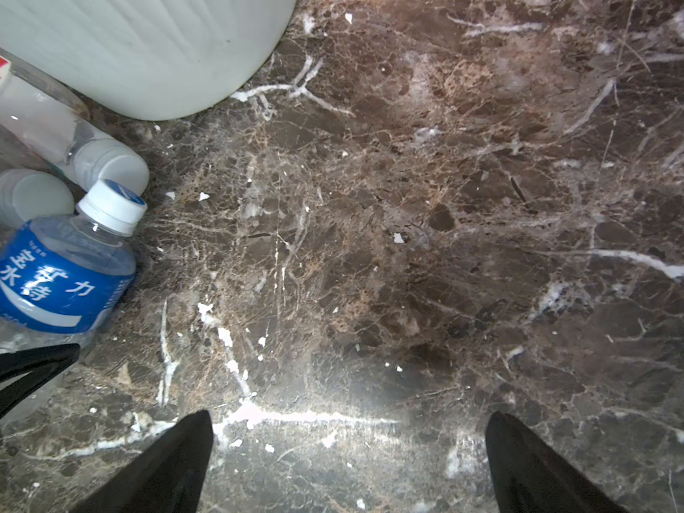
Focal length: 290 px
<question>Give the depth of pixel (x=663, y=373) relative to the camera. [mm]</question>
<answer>about 156 mm</answer>
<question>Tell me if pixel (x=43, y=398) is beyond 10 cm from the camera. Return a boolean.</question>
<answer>true</answer>
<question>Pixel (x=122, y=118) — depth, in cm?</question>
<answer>about 24.4 cm</answer>
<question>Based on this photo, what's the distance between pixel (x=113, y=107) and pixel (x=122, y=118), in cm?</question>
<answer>about 2.3 cm</answer>
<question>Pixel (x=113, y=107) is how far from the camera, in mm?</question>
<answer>about 223 mm</answer>
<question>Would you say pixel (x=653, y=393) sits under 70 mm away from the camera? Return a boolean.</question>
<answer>false</answer>
